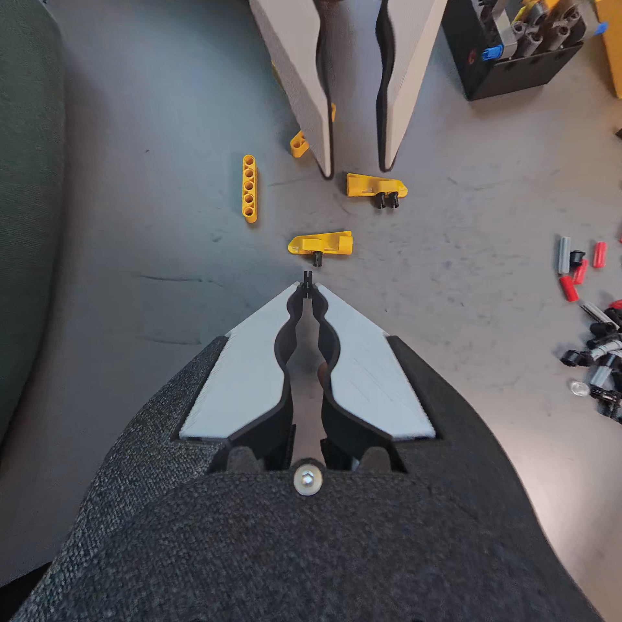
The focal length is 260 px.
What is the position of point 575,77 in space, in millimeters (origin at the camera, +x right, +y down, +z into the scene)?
(182, -160, 179)

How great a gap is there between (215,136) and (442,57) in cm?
16.3

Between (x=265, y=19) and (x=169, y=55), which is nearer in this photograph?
(x=265, y=19)

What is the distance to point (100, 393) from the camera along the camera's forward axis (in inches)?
5.85

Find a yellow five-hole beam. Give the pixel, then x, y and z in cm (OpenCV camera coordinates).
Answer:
(249, 188), at (-3.8, -7.6, 16.2)

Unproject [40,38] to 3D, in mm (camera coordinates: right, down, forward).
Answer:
(-145, -146, 140)

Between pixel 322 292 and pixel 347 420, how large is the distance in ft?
0.218

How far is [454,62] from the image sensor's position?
0.178 meters

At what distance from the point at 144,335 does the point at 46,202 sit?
0.294ft

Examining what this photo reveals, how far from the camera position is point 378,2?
181mm

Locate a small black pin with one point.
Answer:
(307, 279)

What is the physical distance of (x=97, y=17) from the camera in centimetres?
17.2

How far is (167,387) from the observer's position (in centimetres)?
7.5

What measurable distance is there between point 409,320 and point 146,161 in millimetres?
191

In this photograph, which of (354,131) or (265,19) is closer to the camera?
(265,19)

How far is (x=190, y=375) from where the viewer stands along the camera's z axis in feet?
0.260

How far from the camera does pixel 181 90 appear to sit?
0.555ft

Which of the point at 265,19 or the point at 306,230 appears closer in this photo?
the point at 265,19

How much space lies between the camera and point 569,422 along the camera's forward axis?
156mm
